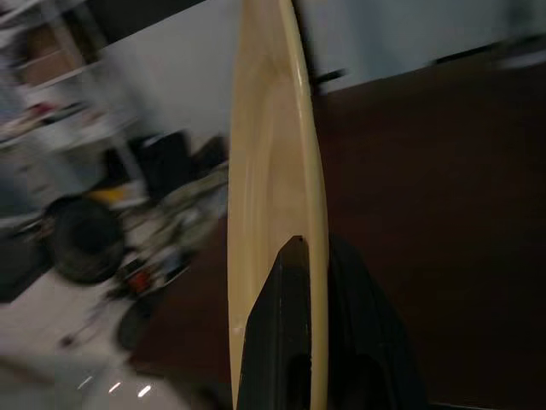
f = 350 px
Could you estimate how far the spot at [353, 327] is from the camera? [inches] Approximately 3 in
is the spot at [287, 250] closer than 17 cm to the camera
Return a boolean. True
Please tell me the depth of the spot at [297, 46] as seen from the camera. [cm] Approximately 7 cm
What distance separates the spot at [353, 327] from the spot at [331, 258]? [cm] Approximately 2 cm
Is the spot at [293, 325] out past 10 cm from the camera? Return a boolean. False
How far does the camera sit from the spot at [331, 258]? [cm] Approximately 8 cm
